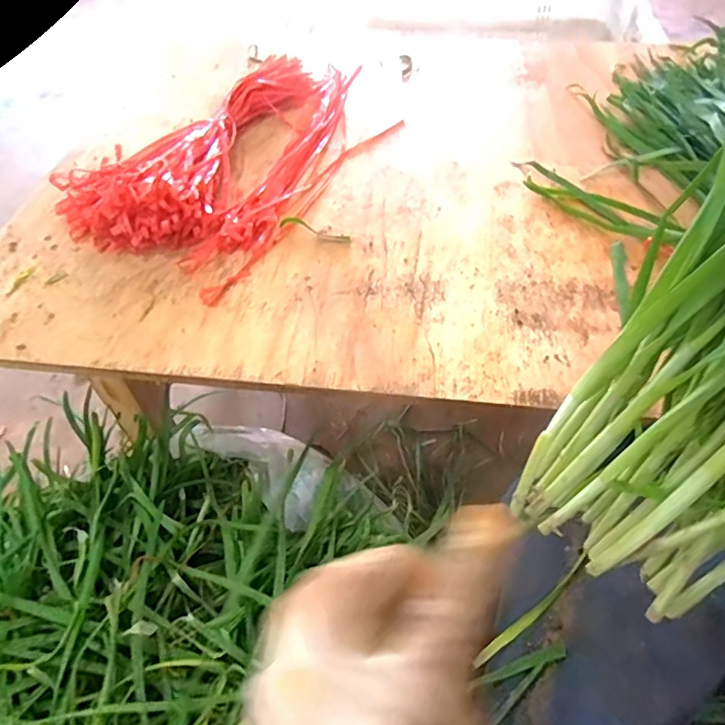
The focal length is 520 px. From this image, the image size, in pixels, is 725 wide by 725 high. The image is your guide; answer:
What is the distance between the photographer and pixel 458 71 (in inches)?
26.66

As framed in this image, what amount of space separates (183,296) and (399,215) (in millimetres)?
214

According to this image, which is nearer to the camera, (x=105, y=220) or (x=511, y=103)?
(x=105, y=220)

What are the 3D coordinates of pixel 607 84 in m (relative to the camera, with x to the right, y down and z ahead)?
(0.302, -0.342, 0.635)

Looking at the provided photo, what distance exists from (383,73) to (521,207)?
0.31m

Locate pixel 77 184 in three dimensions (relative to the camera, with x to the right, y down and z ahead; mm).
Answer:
(-250, -156, 469)

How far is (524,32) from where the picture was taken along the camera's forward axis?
114.8 cm

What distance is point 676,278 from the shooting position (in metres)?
0.18

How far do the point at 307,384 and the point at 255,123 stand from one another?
36.4 cm

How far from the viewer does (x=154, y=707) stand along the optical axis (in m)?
0.34

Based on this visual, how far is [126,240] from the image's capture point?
47.9 centimetres

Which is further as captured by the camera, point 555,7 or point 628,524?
point 555,7

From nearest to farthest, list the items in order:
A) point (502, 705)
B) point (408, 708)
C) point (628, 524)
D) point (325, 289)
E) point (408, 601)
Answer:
point (408, 708)
point (408, 601)
point (628, 524)
point (502, 705)
point (325, 289)

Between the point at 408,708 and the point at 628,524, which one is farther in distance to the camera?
the point at 628,524

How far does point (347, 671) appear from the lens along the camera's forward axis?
14.3cm

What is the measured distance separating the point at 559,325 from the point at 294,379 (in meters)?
0.21

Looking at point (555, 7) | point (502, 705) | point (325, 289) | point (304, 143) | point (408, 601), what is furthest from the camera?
point (555, 7)

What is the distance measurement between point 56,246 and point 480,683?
51.1cm

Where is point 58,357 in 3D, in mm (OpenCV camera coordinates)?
(-236, -4, 413)

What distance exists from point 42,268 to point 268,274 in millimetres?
206

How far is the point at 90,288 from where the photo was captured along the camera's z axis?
0.46 m

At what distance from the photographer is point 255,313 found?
0.43 metres

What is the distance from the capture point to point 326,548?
1.392 feet
